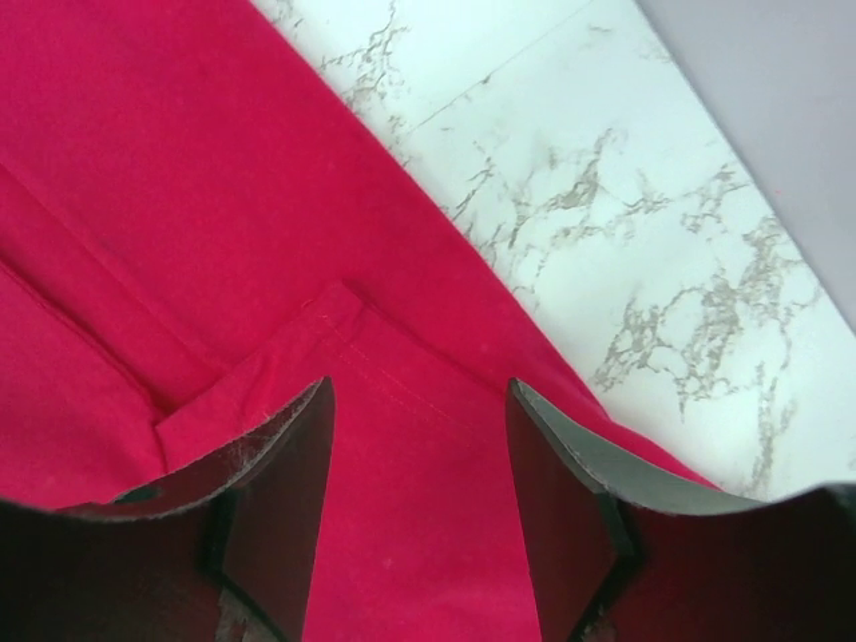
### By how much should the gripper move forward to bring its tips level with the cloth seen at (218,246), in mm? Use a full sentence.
Projected onto the approach axis, the distance from the fingertips to the cloth seen at (218,246) comes to 88 mm.

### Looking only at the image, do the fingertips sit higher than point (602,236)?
No.

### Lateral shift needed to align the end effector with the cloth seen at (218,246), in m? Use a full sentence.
The horizontal offset in the image from the tool tip to the cloth seen at (218,246) is 0.086 m to the left.

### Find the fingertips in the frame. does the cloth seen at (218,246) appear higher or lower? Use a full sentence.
The cloth seen at (218,246) is higher in the frame.

